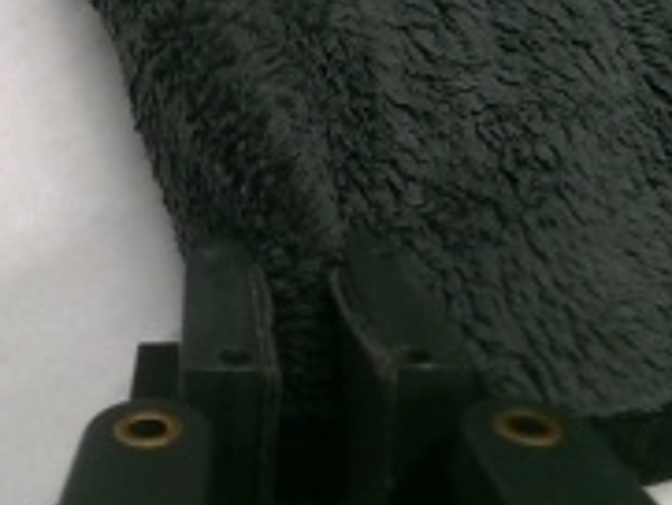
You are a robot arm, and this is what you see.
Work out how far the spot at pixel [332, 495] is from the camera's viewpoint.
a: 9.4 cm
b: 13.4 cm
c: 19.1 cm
a: 9.4 cm
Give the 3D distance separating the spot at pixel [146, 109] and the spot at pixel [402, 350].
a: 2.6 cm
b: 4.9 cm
b: 4.9 cm
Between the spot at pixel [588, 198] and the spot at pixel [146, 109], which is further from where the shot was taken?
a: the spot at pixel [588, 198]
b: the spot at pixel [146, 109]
a: the spot at pixel [588, 198]
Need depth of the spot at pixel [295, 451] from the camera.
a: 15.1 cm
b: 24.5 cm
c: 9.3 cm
c: 9.3 cm
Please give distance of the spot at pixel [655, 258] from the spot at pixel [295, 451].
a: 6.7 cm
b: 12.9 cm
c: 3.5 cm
a: 6.7 cm
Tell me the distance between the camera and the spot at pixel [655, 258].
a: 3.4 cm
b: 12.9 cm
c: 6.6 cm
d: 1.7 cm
b: 12.9 cm
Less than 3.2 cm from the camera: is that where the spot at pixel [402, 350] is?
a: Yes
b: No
b: No
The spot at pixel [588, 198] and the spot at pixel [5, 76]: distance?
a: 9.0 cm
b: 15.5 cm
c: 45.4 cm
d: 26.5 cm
a: 9.0 cm
